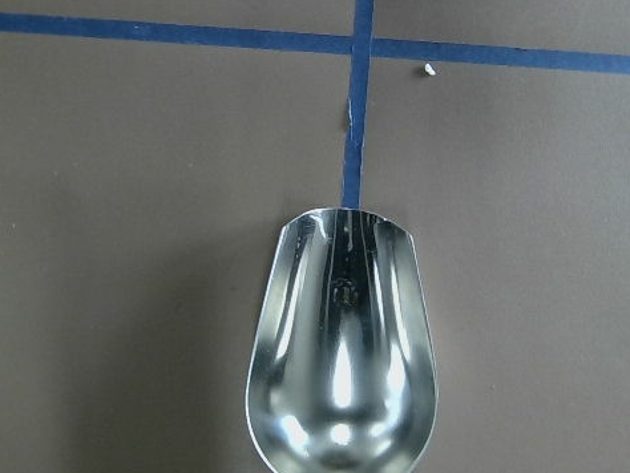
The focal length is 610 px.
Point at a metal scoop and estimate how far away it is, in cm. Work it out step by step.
Location: (340, 362)
Edges: (248, 376), (434, 407)
Size in pixels = sqrt((434 - 248)^2 + (407 - 376)^2) = 189 px
Physical size: about 9.8 cm
Depth = focal length * physical size / size in pixels = 610 * 9.8 / 189 = 31.6 cm
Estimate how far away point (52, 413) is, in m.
0.347
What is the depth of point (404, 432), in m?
0.318
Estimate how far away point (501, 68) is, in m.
0.342
